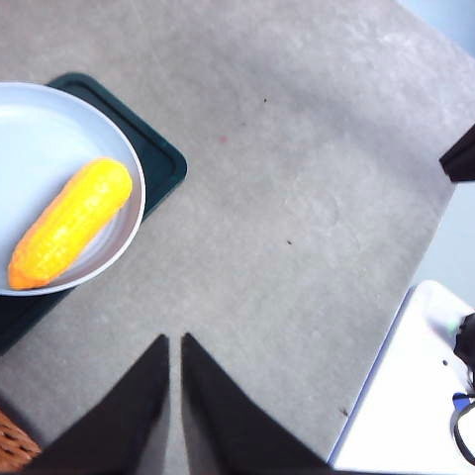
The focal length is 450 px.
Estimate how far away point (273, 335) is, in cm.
40.6
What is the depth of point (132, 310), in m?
0.380
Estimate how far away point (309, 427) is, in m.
0.379
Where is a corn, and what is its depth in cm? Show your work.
Pixel: (96, 192)
Endpoints: (13, 287), (121, 164)
Size in pixels = sqrt((121 - 13)^2 + (287 - 164)^2) = 164 px
Real size: about 13.1 cm
Distance from the camera = focal length * real size / size in pixels = 450 * 13.1 / 164 = 35.9 cm
